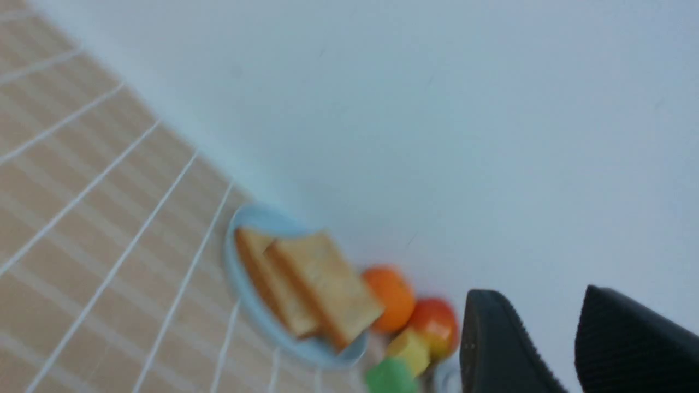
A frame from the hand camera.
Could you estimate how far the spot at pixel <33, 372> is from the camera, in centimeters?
24.8
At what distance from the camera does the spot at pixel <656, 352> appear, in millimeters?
91
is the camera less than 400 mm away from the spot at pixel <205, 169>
No
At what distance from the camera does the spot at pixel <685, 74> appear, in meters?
0.535
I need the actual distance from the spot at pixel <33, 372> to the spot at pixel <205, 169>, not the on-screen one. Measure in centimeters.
32.8
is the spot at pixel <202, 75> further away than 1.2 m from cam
No
